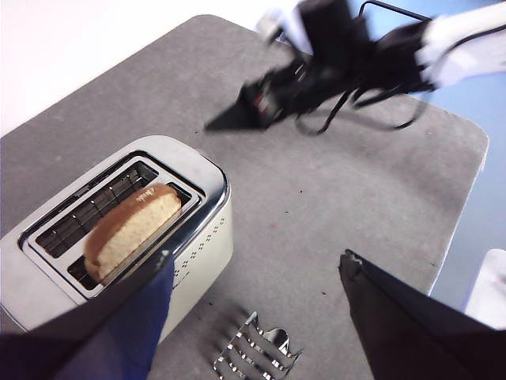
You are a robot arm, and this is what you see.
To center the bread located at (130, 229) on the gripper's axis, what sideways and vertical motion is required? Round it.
left 5 in, down 3 in
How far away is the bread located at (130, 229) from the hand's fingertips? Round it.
10 in
